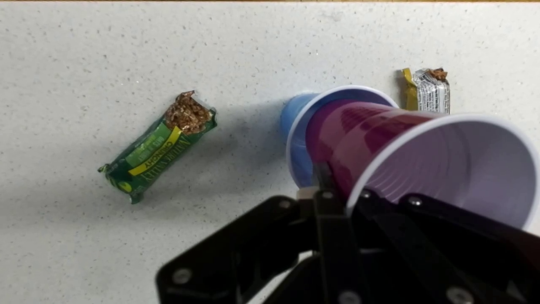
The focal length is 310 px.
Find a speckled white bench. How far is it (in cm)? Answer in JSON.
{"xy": [76, 249], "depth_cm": 33.7}
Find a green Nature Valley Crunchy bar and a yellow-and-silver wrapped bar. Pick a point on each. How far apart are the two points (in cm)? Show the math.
Green Nature Valley Crunchy bar: at (154, 154), depth: about 29.6 cm
Yellow-and-silver wrapped bar: at (433, 90), depth: about 32.1 cm
Gap in the image plane: about 28.7 cm
Depth gap = 32.1 - 29.6 = 2.5 cm
Straight-line distance = sqrt(gap in the image plane^2 + depth gap^2) = sqrt(28.7^2 + 2.5^2) = 28.8 cm
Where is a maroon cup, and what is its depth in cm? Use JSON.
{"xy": [358, 135], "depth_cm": 14.7}
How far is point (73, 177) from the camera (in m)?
0.315
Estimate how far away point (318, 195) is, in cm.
12.9
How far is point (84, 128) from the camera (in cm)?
30.4
